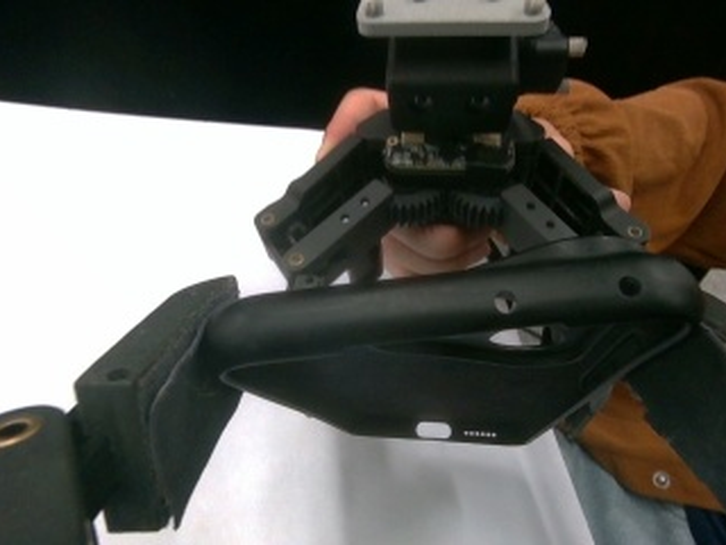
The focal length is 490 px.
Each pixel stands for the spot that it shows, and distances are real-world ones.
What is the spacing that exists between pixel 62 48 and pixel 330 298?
1.100 meters

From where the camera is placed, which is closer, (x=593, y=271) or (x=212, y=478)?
(x=593, y=271)

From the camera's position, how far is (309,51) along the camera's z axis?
867mm

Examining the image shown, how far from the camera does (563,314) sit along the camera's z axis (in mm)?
73

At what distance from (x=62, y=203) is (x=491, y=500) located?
34.5cm

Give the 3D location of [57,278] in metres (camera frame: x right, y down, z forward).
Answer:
(-0.184, 0.004, 0.305)

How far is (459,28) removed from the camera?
153 mm

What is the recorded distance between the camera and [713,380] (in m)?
0.067

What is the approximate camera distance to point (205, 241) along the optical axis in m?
0.349

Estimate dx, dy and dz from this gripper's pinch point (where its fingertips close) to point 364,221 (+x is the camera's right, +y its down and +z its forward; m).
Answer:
(-0.015, -0.026, 0.062)

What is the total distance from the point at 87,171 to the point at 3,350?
0.185m

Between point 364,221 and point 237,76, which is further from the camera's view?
point 237,76

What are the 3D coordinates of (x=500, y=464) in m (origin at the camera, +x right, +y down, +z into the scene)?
(0.070, 0.097, 0.245)

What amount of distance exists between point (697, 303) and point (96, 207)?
1.258 feet

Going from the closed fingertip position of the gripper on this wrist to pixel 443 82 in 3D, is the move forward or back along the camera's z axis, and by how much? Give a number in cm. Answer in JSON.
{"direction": "forward", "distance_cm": 5.1}

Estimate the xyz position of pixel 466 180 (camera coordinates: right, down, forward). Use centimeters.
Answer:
(3.9, -3.4, 18.2)

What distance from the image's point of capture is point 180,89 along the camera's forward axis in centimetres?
94.4

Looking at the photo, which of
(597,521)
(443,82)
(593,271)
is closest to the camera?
(593,271)

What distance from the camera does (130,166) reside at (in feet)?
1.348

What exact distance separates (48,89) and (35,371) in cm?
95.4

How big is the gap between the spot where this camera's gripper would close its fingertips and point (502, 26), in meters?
0.096

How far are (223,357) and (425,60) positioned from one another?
12.8 centimetres

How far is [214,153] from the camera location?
0.445m

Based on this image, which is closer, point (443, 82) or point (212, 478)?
point (443, 82)

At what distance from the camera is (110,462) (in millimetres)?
67

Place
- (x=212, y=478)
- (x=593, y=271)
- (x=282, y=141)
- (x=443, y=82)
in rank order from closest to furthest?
(x=593, y=271) < (x=443, y=82) < (x=212, y=478) < (x=282, y=141)

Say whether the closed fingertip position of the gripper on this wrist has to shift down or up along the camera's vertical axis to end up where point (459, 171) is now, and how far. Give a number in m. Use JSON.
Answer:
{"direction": "up", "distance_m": 0.045}
